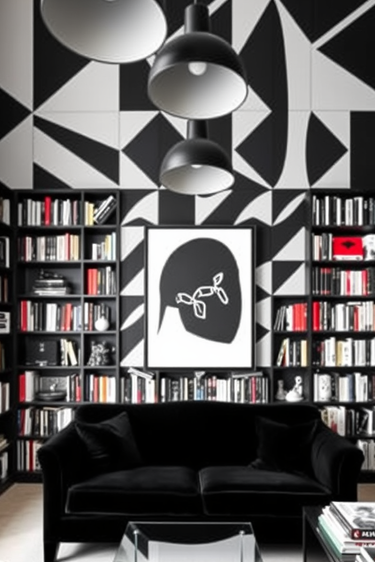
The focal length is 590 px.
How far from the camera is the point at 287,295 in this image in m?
5.53

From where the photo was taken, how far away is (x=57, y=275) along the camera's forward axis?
18.3 feet

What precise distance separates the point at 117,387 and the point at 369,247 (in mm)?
2643

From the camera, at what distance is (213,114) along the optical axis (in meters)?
2.24

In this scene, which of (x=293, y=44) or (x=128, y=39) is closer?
(x=128, y=39)

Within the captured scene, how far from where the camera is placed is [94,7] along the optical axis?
169cm

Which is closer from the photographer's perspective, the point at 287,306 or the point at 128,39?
the point at 128,39

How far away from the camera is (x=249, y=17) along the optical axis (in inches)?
229

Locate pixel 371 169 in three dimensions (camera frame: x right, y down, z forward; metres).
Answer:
(1.75, -1.05, 5.72)

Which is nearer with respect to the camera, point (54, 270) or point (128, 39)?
point (128, 39)

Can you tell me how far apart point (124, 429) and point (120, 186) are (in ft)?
8.37

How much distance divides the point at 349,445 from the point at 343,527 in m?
1.16

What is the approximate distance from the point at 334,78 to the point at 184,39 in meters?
4.06

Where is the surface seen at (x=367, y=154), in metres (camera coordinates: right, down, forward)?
(1.71, -1.20, 5.72)

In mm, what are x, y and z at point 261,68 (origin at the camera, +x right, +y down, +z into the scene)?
(705, -2006, 5777)

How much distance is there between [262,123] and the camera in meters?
5.73

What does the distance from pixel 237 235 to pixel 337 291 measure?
1047 mm

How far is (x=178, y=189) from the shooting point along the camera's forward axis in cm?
347

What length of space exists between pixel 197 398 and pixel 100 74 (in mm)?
3188

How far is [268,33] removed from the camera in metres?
5.82

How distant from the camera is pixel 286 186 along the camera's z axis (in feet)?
18.6
